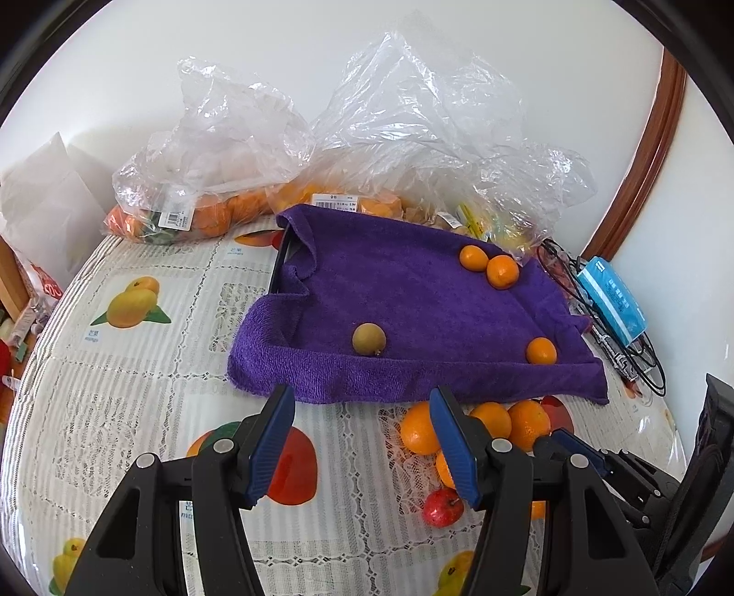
- estimated 3D distance, the spot at pixel (456, 526) to the spot at pixel (423, 519) (cm): 2.4
- farther item, the spot at pixel (594, 219) vs the spot at pixel (456, 526): spot at pixel (594, 219)
- nearer item, the spot at pixel (199, 315) vs the spot at pixel (387, 542): spot at pixel (387, 542)
- camera depth of the spot at pixel (414, 120) (cm): 15.6
- lens-to-spot at pixel (516, 258) distance (cm): 30.5
- the spot at pixel (423, 519) depth (from camera) (cm): 14.0
- the spot at pixel (387, 542) to the spot at pixel (594, 219) dist (cm): 75.8
- the spot at pixel (199, 315) distance from the spot at pixel (414, 120) (cm): 22.1
